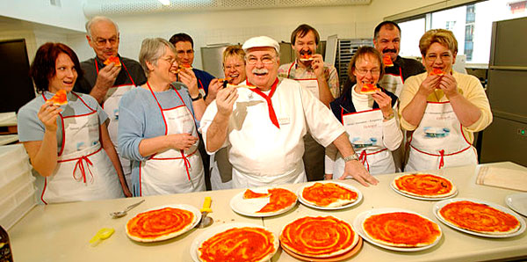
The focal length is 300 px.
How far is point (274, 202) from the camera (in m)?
1.657
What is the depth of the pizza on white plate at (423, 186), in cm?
174.8
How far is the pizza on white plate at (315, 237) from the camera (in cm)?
128.8
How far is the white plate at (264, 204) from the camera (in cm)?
161.4
